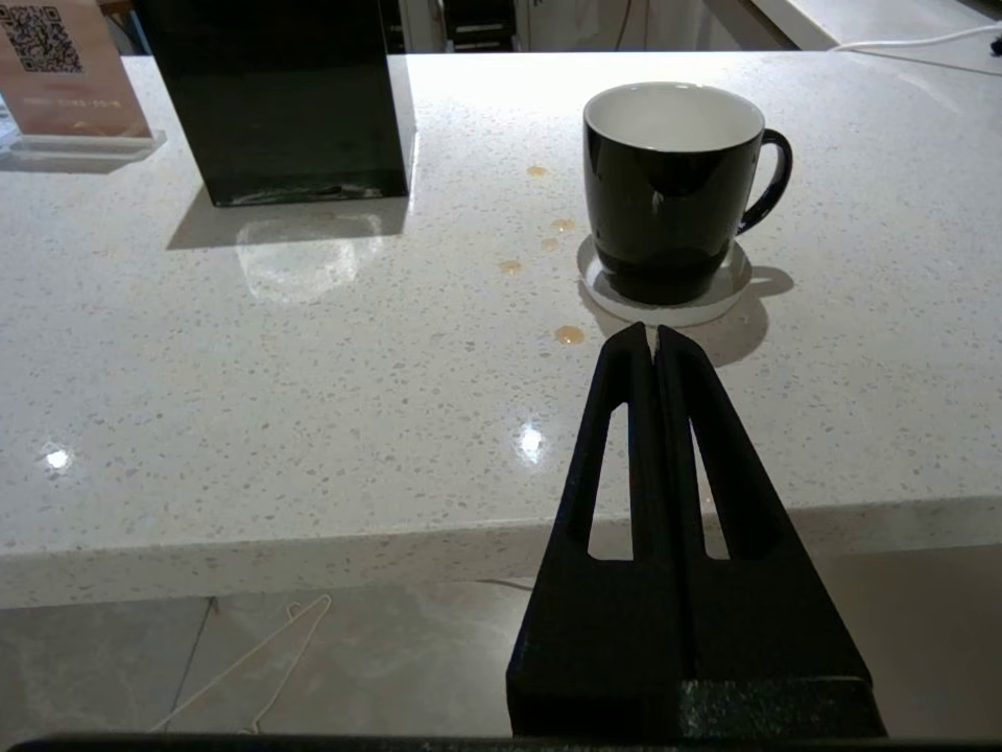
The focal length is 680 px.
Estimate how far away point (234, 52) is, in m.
0.405
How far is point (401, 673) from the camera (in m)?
1.145
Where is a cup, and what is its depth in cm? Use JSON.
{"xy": [673, 188], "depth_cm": 32.5}
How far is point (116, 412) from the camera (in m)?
0.325
